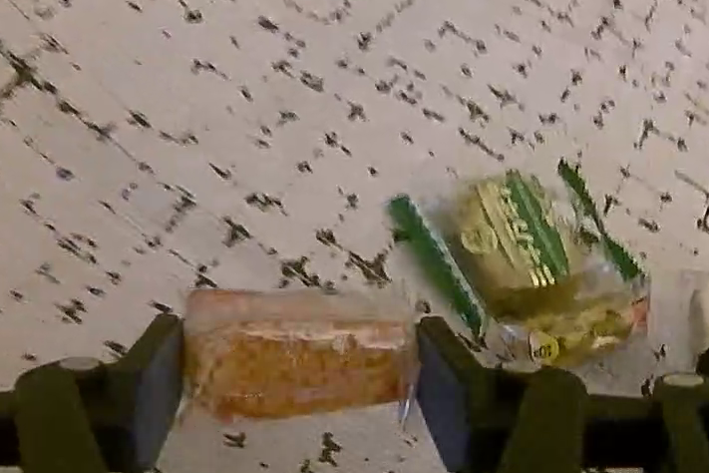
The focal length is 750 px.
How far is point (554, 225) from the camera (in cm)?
25.4
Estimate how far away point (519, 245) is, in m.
0.246
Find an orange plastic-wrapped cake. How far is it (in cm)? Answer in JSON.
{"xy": [297, 364], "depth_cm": 12.9}
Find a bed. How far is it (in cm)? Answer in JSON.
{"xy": [311, 48], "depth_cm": 31.9}
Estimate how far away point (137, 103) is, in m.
0.279
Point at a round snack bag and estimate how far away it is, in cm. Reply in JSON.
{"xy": [522, 263], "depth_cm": 24.1}
